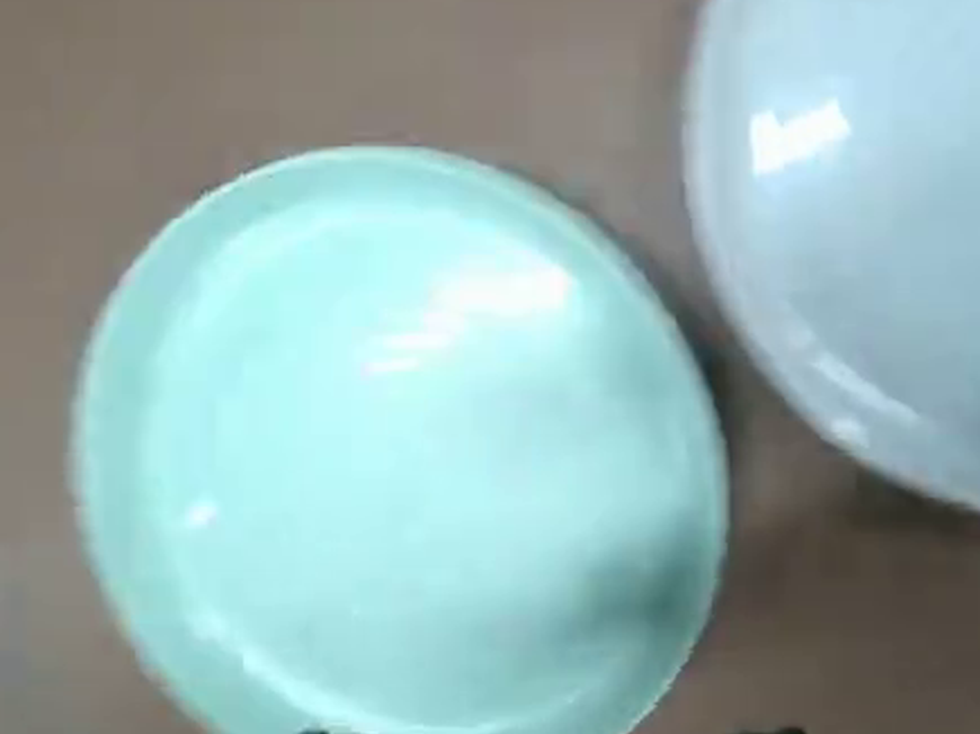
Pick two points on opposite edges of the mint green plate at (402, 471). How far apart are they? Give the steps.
Actual size ≈ 18.6 cm
Edge pixels: (83, 365), (717, 584)
Size in pixels = √((717 - 83)² + (584 - 365)²) = 671 px
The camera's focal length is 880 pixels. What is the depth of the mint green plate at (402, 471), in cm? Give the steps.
Distance = focal length × actual size / size in pixels = 880 × 18.6 / 671 = 24.4 cm
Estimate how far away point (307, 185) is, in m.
0.230
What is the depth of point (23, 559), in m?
0.283
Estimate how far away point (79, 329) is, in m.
0.262
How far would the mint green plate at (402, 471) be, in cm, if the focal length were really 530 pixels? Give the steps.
Distance = focal length × actual size / size in pixels = 530 × 18.6 / 671 = 14.7 cm
